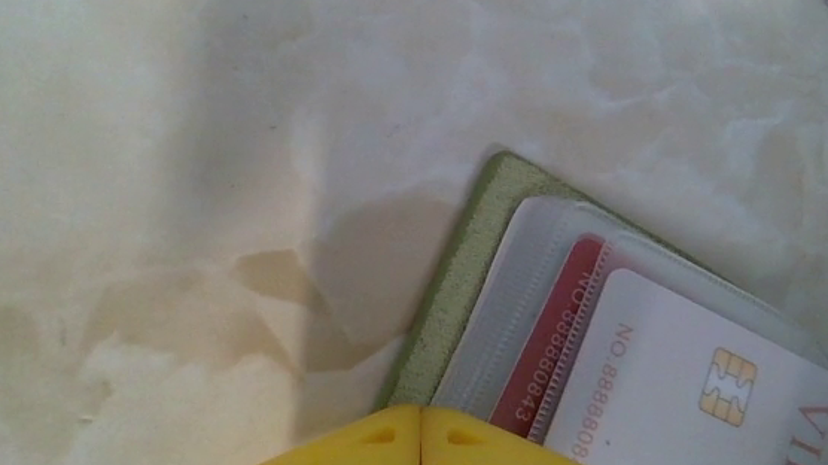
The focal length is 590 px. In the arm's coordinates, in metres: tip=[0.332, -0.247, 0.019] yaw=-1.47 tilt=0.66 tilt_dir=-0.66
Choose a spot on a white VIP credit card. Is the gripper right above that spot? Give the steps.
White VIP credit card: at (682, 404)
Spot straight below the gripper: (404, 427)
Error right in the picture: about 0.041 m
Error up in the picture: about 0.004 m
Picture right, in the arm's axes = (cos(yaw), sin(yaw)) = (cos(-1.47), sin(-1.47)) = (0.101, -0.995)
Picture up, in the arm's axes = (-sin(yaw), cos(yaw)) = (0.995, 0.101)
Move = error right * picture right + error up * picture up = 0.041 * (0.101, -0.995) + 0.004 * (0.995, 0.101) = (0.008, -0.040) m
Target = tip + move = (0.332, -0.247) + (0.008, -0.040) = (0.340, -0.287) m
Distance to move = sqrt(0.008^2 + (-0.040)^2) = 0.041 m
Lined up (within 0.02 m)? 0.041 >= 0.02, so no
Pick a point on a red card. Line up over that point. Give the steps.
Red card: at (520, 401)
Spot straight below the gripper: (404, 427)
Error right in the picture: about 0.014 m
Error up in the picture: about 0.007 m
Picture right, in the arm's axes = (cos(yaw), sin(yaw)) = (cos(-1.47), sin(-1.47)) = (0.101, -0.995)
Picture up, in the arm's axes = (-sin(yaw), cos(yaw)) = (0.995, 0.101)
Move = error right * picture right + error up * picture up = 0.014 * (0.101, -0.995) + 0.007 * (0.995, 0.101) = (0.008, -0.013) m
Target = tip + move = (0.332, -0.247) + (0.008, -0.013) = (0.340, -0.260) m
Distance to move = sqrt(0.008^2 + (-0.013)^2) = 0.015 m
Already lined up (within 0.02 m)? 0.015 < 0.02, so yes
